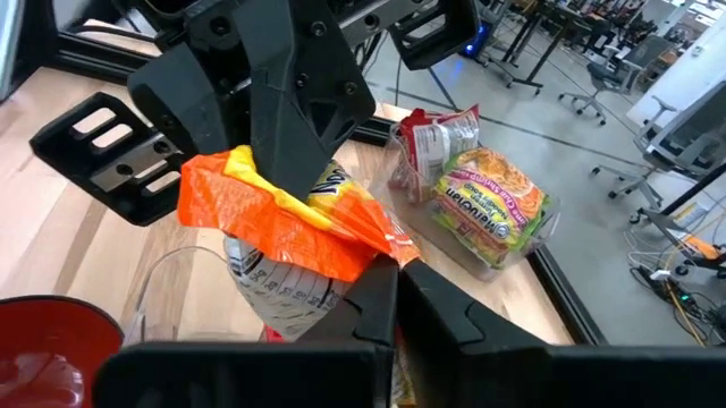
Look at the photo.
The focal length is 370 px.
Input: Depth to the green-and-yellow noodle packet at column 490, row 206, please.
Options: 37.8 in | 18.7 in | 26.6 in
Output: 18.7 in
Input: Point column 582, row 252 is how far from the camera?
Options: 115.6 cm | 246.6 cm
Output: 246.6 cm
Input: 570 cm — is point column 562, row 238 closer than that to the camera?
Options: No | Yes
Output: Yes
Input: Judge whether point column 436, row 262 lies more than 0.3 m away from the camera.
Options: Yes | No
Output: Yes
